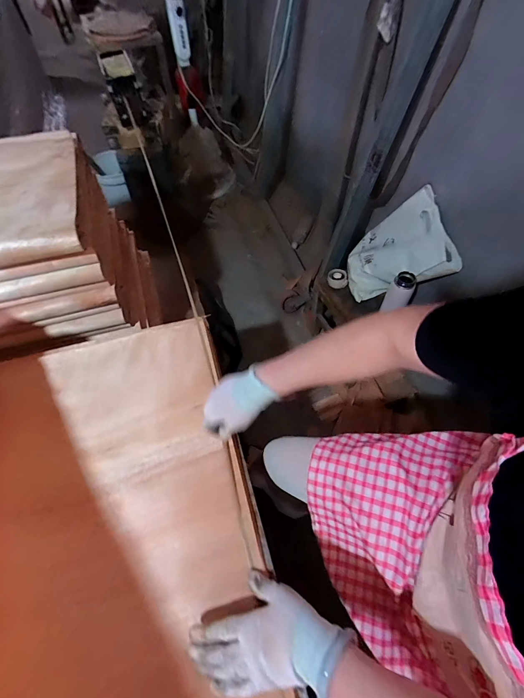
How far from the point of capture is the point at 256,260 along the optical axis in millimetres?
1535

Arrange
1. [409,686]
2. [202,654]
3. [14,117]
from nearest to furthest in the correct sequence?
[409,686] → [202,654] → [14,117]

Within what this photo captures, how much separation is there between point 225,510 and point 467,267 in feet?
2.755

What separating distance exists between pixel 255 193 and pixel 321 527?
179.8 centimetres

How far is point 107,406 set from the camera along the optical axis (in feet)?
1.949

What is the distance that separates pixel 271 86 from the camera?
1.374 meters

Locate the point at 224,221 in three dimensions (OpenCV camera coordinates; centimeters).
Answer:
(-19.8, -67.5, 166.1)

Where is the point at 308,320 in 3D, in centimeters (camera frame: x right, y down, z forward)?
(19.7, -12.2, 132.6)

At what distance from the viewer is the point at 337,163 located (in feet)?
4.858

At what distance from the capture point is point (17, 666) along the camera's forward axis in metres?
0.381

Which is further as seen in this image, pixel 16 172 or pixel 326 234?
pixel 326 234

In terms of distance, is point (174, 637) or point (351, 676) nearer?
point (351, 676)

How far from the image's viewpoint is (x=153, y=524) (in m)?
0.487

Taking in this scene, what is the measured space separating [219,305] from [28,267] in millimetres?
744

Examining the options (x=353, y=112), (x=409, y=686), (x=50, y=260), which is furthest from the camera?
(x=353, y=112)

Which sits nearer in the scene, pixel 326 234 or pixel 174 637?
pixel 174 637

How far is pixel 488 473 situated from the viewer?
0.881 ft

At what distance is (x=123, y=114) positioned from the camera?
1121mm

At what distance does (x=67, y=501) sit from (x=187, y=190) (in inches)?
59.66

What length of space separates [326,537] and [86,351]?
594 millimetres

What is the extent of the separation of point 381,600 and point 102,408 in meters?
0.583

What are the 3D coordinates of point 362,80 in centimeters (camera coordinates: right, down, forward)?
(32.5, -86.9, 101.6)

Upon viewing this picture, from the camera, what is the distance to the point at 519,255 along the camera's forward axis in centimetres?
77.2
